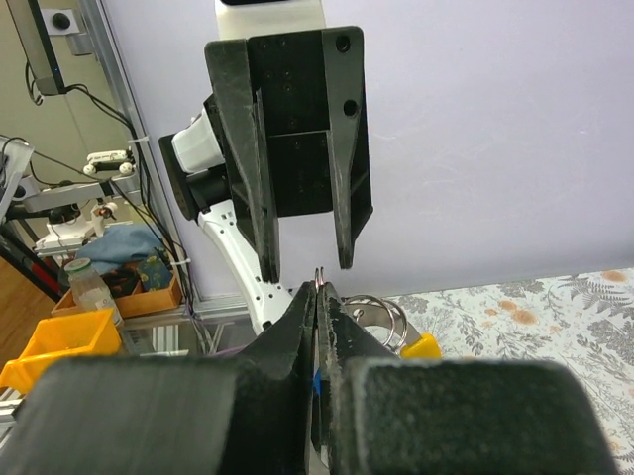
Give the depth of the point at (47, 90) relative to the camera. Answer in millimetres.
roughly 552 mm

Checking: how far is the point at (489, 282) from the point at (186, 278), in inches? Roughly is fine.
roughly 27 in

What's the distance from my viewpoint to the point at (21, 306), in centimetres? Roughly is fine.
roughly 202 cm

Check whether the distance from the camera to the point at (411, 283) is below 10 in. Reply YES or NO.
NO

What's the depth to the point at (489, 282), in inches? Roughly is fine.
roughly 34 in

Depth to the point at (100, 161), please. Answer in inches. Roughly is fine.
roughly 69 in

